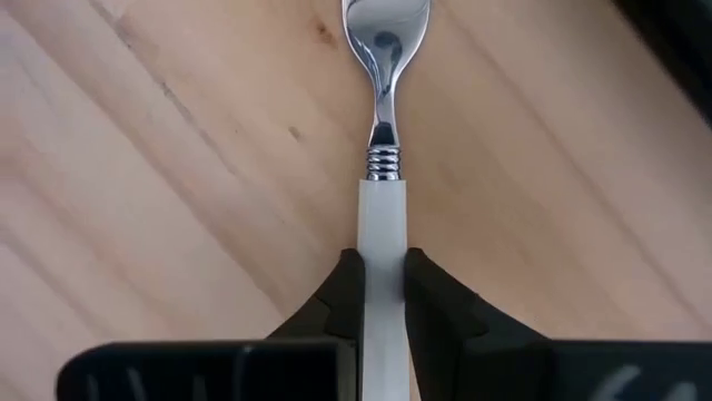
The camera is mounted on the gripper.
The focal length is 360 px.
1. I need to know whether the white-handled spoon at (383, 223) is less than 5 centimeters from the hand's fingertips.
Yes
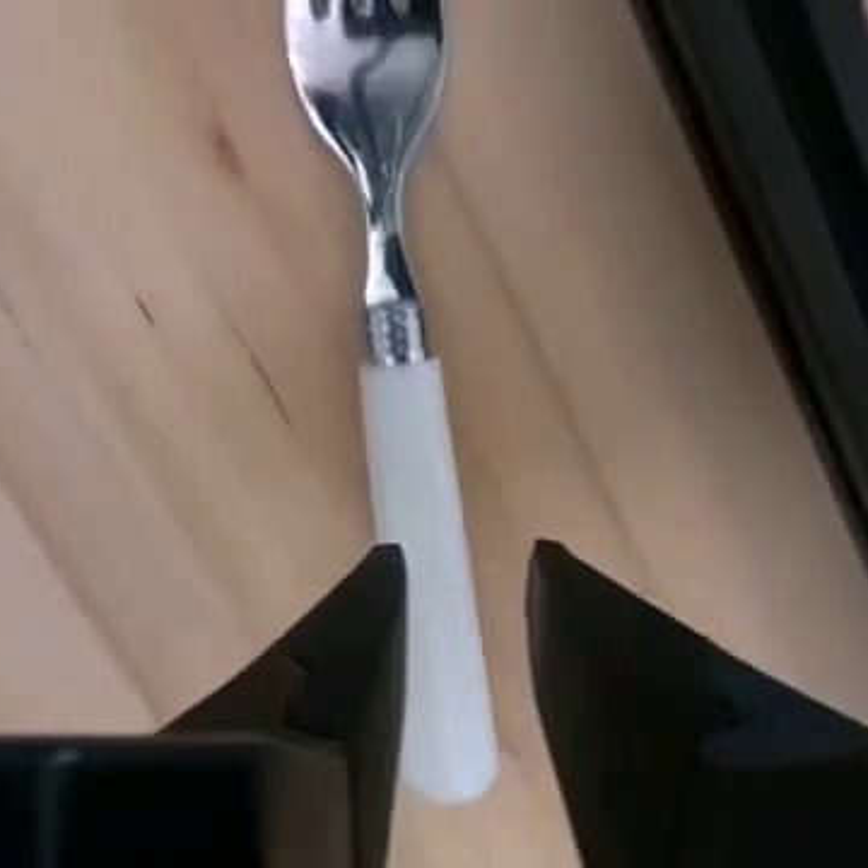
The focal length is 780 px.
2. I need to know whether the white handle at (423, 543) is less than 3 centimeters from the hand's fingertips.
Yes
